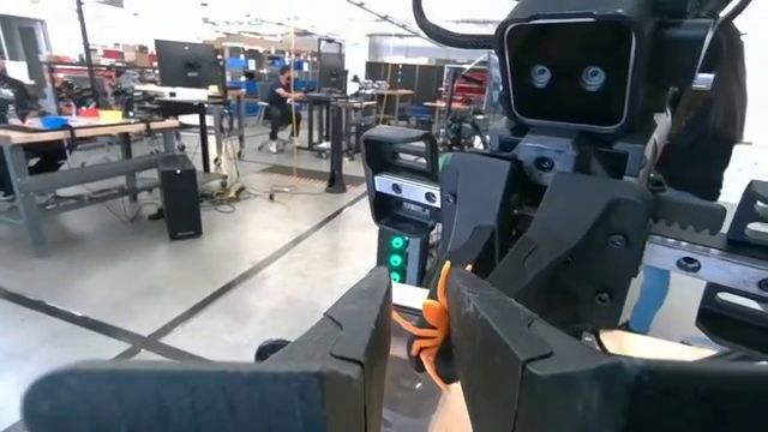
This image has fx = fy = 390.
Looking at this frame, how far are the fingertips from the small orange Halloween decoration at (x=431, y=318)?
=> 0.9 cm
